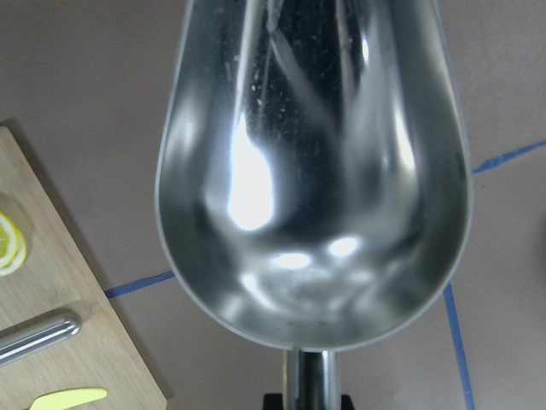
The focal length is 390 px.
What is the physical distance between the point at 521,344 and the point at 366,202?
48.5cm

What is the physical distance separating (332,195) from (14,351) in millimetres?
383

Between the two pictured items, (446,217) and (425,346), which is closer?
(446,217)

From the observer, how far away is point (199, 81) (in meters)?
0.116

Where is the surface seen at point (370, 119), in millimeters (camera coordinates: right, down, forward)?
(29, -25, 117)

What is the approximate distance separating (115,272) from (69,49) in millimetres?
204

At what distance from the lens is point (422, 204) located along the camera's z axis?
11.6 cm

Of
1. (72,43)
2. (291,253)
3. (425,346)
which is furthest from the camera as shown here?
(425,346)

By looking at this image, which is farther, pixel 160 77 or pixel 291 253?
pixel 160 77

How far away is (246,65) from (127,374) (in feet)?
1.293

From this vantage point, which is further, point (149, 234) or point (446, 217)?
point (149, 234)

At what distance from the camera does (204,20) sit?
0.382 ft

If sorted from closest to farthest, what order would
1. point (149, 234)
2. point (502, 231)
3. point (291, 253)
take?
1. point (291, 253)
2. point (149, 234)
3. point (502, 231)

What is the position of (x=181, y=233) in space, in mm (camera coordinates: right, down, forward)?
(-26, 8, 109)

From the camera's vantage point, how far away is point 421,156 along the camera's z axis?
0.402 feet

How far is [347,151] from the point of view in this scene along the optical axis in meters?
0.112

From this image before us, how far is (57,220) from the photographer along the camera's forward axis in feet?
1.170

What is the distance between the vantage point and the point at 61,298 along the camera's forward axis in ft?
1.221

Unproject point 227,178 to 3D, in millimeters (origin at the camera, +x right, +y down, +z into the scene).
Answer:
(-13, -7, 110)

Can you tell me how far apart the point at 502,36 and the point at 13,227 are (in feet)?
1.503

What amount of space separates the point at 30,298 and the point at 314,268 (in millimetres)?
364

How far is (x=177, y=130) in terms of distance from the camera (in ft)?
0.382

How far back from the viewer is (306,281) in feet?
0.335
